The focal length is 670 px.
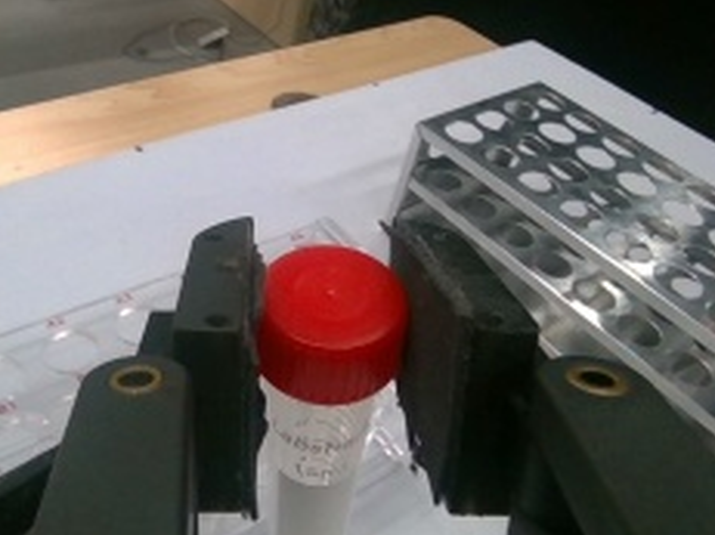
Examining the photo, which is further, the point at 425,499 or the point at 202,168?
the point at 202,168

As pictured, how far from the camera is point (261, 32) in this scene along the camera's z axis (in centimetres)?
204.6

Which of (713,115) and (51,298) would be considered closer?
(51,298)

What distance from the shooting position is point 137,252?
0.334 m

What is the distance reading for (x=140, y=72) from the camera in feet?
5.756

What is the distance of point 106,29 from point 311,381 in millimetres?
2076

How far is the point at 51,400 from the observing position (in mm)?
186

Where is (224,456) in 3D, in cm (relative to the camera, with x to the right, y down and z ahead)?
(-1.6, 2.2, 7.7)

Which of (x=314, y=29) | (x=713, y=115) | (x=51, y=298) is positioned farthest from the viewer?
(x=314, y=29)

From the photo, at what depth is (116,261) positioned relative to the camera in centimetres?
32.6

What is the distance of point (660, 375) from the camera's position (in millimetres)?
293

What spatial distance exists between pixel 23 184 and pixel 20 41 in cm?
169.2

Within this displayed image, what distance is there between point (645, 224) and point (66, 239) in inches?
10.77

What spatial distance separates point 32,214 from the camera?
334 mm

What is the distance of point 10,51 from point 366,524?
6.090 feet

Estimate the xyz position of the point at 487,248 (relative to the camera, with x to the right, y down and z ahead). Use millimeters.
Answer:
(61, -9, 337)

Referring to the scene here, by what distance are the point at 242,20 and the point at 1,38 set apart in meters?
0.733

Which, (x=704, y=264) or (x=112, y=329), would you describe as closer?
(x=112, y=329)

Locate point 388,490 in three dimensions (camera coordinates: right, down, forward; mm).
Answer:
(11, 89, 273)

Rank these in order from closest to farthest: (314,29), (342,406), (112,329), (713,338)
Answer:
1. (342,406)
2. (112,329)
3. (713,338)
4. (314,29)

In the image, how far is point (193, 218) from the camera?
362mm

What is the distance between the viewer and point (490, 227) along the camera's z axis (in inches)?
13.39

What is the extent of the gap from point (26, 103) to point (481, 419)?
68.19 inches
